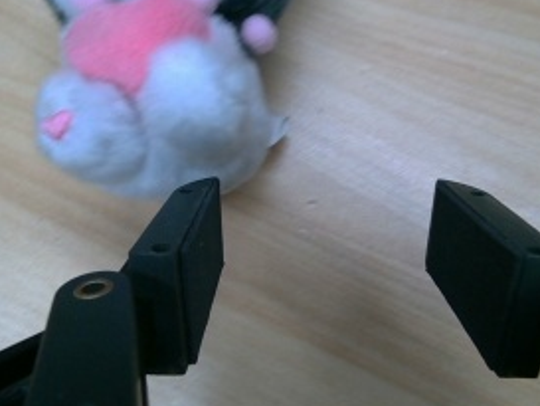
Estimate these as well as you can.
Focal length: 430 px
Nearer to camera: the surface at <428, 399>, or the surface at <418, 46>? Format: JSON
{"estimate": "surface at <428, 399>"}
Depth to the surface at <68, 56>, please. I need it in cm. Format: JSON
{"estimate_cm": 9.5}
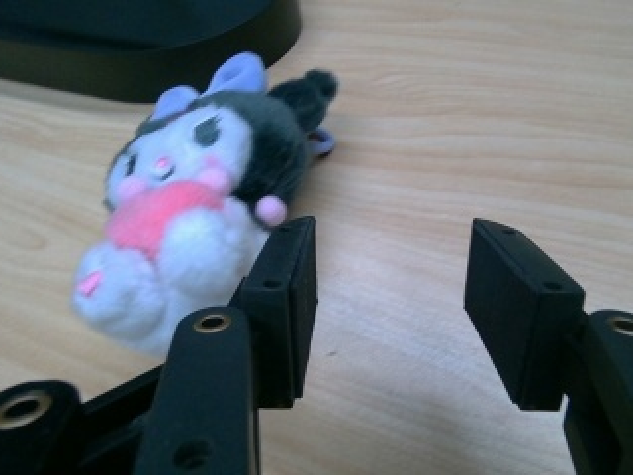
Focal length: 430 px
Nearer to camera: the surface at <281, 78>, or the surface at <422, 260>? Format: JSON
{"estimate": "surface at <422, 260>"}
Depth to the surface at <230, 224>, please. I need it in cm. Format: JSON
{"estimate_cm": 11.2}
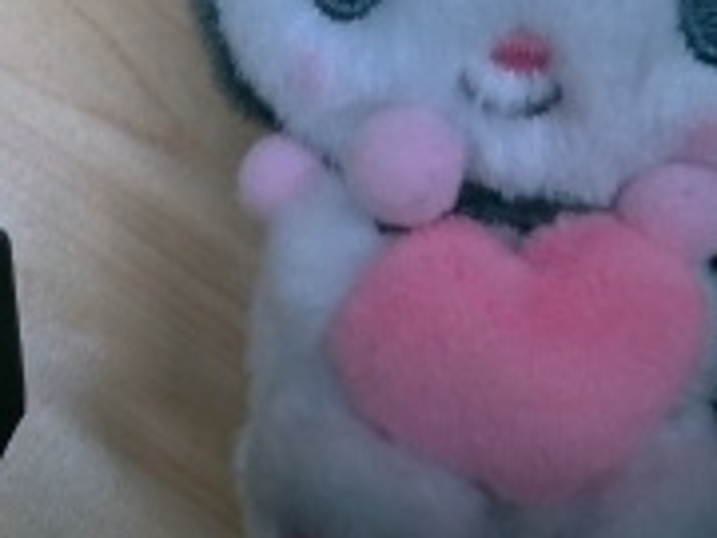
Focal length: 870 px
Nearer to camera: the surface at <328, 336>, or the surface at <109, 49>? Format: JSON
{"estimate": "surface at <328, 336>"}
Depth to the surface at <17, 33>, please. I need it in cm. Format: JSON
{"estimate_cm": 11.4}
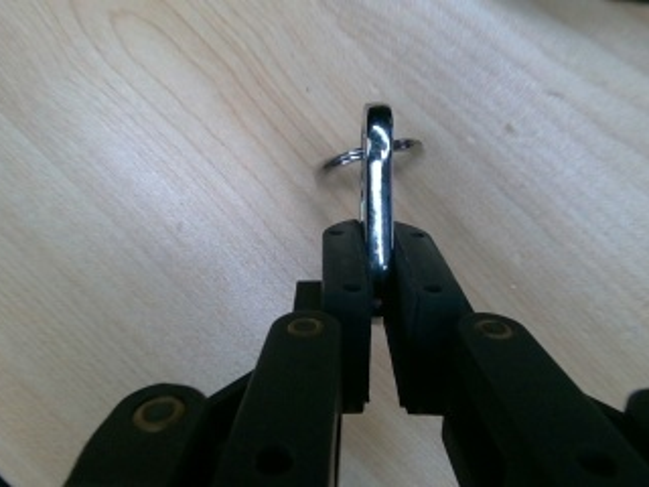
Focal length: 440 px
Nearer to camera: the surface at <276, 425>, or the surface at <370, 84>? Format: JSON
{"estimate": "surface at <276, 425>"}
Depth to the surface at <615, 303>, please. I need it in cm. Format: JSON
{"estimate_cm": 13.0}
